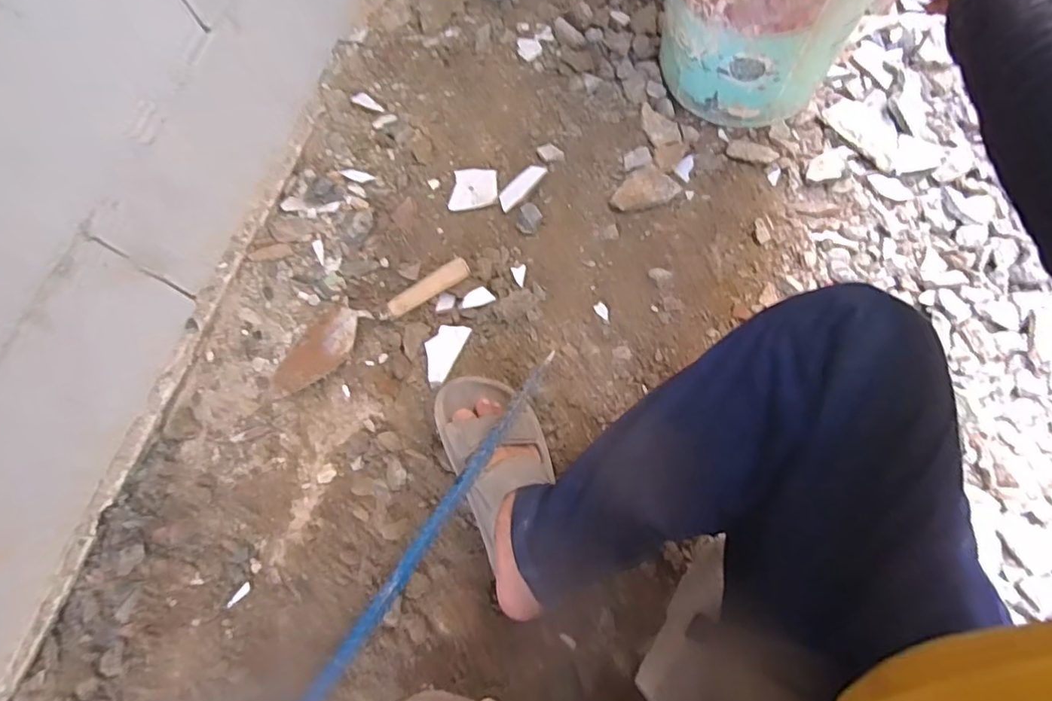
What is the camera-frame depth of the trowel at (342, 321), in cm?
75.5
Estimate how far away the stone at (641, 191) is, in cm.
85.0
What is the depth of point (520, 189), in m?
0.845
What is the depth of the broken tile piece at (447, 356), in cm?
75.3
